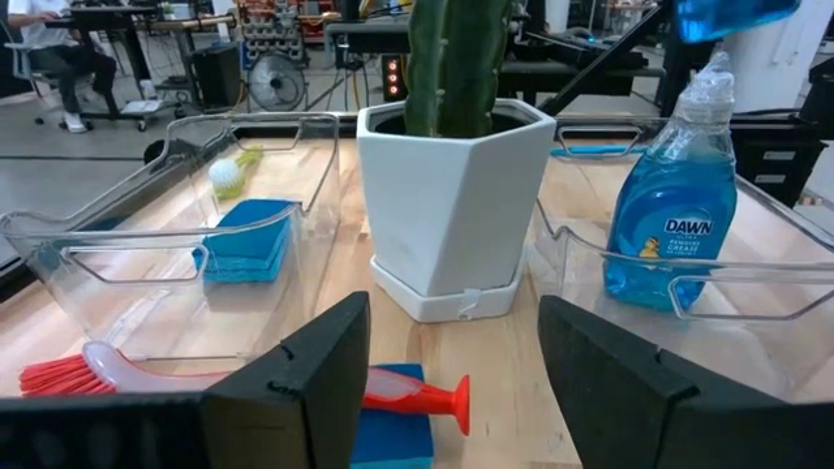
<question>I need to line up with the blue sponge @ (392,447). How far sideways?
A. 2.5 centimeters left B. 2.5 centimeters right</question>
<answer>A. 2.5 centimeters left</answer>
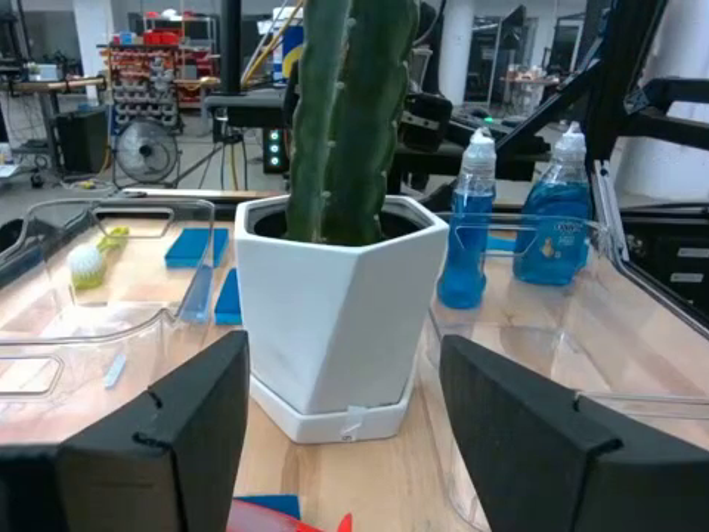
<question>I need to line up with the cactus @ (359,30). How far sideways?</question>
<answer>1.6 centimeters right</answer>
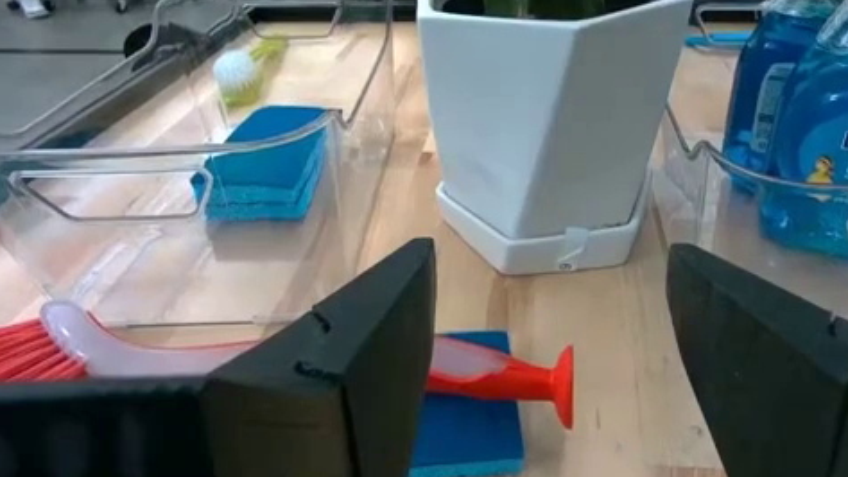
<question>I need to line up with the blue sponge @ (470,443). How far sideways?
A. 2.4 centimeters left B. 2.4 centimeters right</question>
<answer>A. 2.4 centimeters left</answer>
